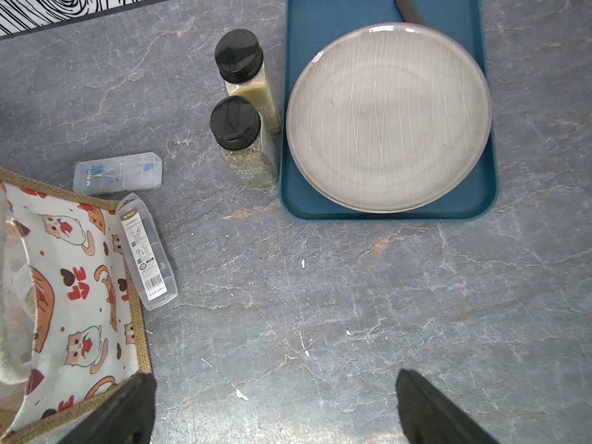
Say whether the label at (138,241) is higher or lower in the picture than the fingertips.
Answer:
Higher
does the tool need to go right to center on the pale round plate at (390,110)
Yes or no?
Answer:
Yes
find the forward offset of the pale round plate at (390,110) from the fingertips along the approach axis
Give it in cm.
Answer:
26.1 centimeters
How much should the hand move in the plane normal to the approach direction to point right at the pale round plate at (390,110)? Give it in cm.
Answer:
Right by 12.4 centimeters; up by 7.2 centimeters
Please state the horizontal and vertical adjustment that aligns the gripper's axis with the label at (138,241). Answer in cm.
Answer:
Left by 17.5 centimeters; down by 6.6 centimeters
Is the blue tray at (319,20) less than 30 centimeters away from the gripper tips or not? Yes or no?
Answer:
No
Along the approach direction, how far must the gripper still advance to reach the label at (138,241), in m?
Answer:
0.227 meters
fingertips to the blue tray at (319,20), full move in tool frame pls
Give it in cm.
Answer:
Right by 5.1 centimeters; up by 16.6 centimeters; forward by 35.5 centimeters
